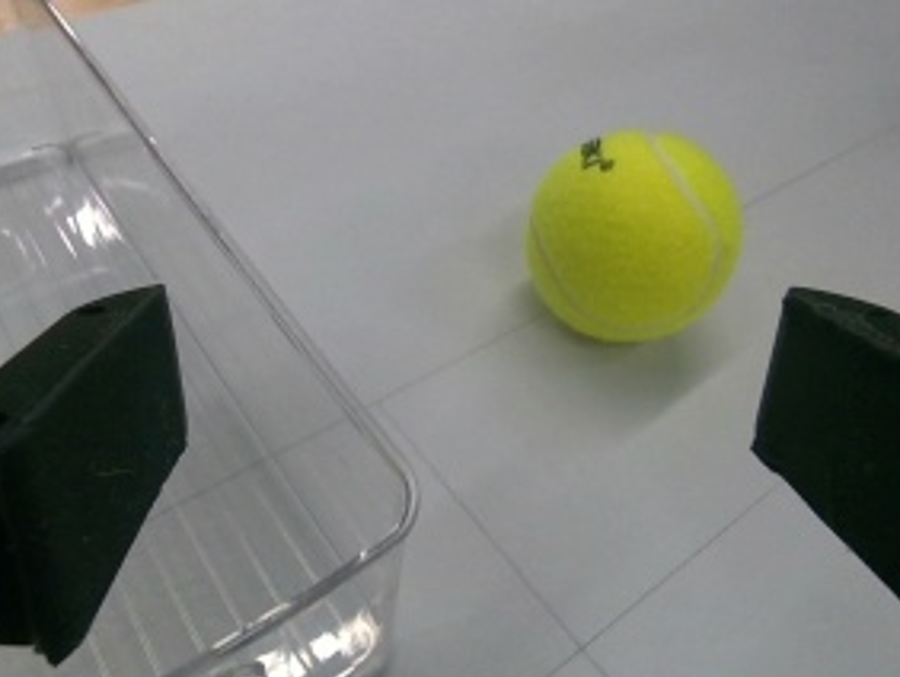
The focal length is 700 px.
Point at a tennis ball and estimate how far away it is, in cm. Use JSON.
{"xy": [633, 234], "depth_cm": 19.3}
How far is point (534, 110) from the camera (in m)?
0.331
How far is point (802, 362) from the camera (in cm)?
8.8
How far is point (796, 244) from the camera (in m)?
0.282
